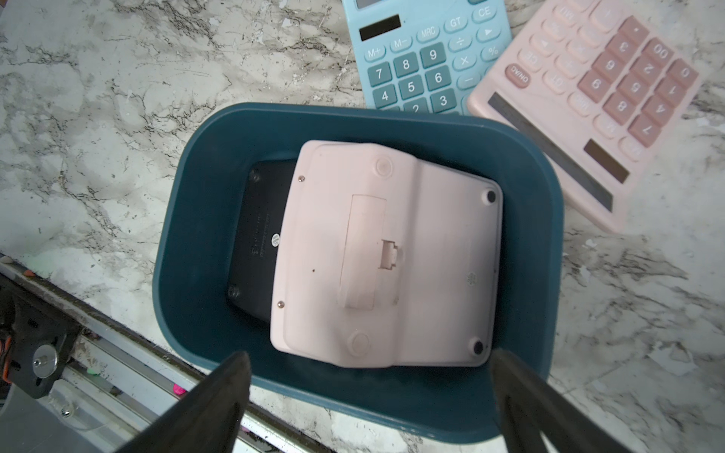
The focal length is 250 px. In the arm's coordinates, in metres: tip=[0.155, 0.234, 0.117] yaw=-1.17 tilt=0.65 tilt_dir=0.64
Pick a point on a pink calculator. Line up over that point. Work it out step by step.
Pink calculator: pixel (391, 255)
Going straight down, the gripper lands at: (379, 340)
Error right in the picture ≈ 0.007 m
Error up in the picture ≈ 0.043 m
Picture right, in the arm's axes = (cos(yaw), sin(yaw)) = (cos(-1.17), sin(-1.17)) = (0.390, -0.921)
Picture up, in the arm's axes = (-sin(yaw), cos(yaw)) = (0.921, 0.390)
Move = error right × picture right + error up × picture up = 0.007 × (0.390, -0.921) + 0.043 × (0.921, 0.390) = (0.042, 0.010) m
Target = tip + move = (0.155, 0.234) + (0.042, 0.010) = (0.197, 0.244) m
Distance to move = √(0.042² + 0.010²) = 0.043 m
Lined up already (within 0.02 m)? 0.043 ≥ 0.02, so no
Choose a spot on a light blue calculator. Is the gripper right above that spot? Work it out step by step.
Light blue calculator: pixel (423, 59)
Going straight down, the gripper lands at: (379, 340)
Error right in the picture ≈ 0.031 m
Error up in the picture ≈ 0.190 m
Picture right, in the arm's axes = (cos(yaw), sin(yaw)) = (cos(-1.17), sin(-1.17)) = (0.390, -0.921)
Picture up, in the arm's axes = (-sin(yaw), cos(yaw)) = (0.921, 0.390)
Move = error right × picture right + error up × picture up = 0.031 × (0.390, -0.921) + 0.190 × (0.921, 0.390) = (0.187, 0.046) m
Target = tip + move = (0.155, 0.234) + (0.187, 0.046) = (0.342, 0.280) m
Distance to move = √(0.187² + 0.046²) = 0.193 m
Lined up (within 0.02 m)? 0.193 ≥ 0.02, so no
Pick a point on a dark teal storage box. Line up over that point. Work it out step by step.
Dark teal storage box: pixel (197, 234)
Going straight down, the gripper lands at: (379, 340)
Error right in the picture ≈ -0.144 m
Error up in the picture ≈ 0.059 m
Picture right, in the arm's axes = (cos(yaw), sin(yaw)) = (cos(-1.17), sin(-1.17)) = (0.390, -0.921)
Picture up, in the arm's axes = (-sin(yaw), cos(yaw)) = (0.921, 0.390)
Move = error right × picture right + error up × picture up = -0.144 × (0.390, -0.921) + 0.059 × (0.921, 0.390) = (-0.002, 0.156) m
Target = tip + move = (0.155, 0.234) + (-0.002, 0.156) = (0.153, 0.390) m
Distance to move = √((-0.002)² + 0.156²) = 0.156 m
Lined up already (within 0.02 m)? 0.156 ≥ 0.02, so no
